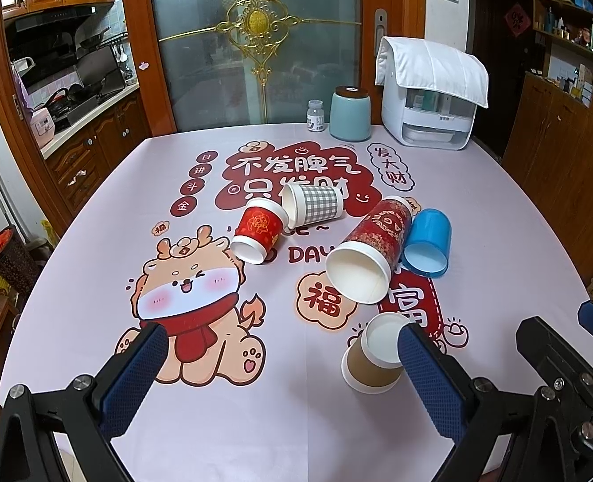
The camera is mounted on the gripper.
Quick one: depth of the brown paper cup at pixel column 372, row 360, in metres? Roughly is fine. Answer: 0.23
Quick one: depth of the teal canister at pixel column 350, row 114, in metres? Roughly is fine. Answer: 0.63
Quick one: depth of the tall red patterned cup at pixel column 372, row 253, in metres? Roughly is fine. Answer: 0.30
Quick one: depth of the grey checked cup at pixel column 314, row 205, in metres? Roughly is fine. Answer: 0.42
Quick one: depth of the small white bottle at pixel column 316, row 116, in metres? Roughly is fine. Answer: 0.71
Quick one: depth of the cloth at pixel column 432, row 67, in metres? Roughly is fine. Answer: 0.50
